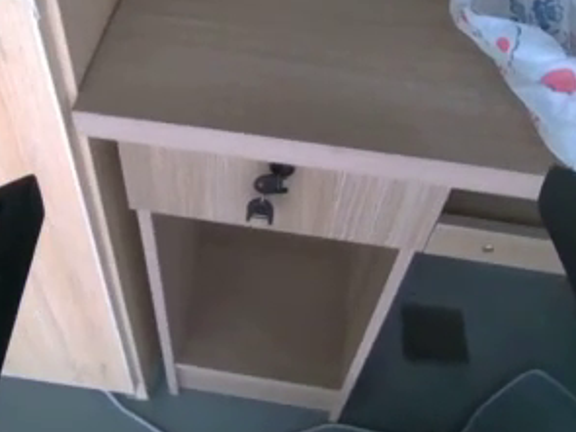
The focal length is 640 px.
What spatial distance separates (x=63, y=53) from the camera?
1.565 feet

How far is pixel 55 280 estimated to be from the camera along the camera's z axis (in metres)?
0.726

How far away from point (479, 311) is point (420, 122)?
2.521 ft

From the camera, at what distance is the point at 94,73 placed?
528mm

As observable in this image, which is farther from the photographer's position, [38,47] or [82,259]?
[82,259]

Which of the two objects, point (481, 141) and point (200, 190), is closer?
point (481, 141)

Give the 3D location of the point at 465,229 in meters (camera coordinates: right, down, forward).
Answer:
(0.159, 0.013, 0.592)

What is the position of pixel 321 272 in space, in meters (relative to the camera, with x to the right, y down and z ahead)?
(0.055, 0.101, 1.120)

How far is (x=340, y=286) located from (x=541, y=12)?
604 mm

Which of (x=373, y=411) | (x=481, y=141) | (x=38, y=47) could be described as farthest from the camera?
(x=373, y=411)

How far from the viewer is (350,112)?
0.530 m

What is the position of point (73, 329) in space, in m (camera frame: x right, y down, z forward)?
(-0.289, 0.154, 0.830)

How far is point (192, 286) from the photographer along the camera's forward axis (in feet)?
3.408

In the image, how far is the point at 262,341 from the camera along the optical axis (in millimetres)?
1032

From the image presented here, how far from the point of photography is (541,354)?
117.6cm

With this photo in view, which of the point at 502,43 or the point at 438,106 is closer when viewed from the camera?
the point at 502,43

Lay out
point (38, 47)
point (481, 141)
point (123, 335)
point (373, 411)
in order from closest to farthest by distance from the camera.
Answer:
1. point (38, 47)
2. point (481, 141)
3. point (123, 335)
4. point (373, 411)

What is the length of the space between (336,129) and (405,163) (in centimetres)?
6.0

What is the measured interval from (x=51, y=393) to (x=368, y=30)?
2.767ft

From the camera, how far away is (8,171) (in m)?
0.569

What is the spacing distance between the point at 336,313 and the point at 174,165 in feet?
1.941

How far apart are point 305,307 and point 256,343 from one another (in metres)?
0.106

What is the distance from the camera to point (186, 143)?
0.514 metres
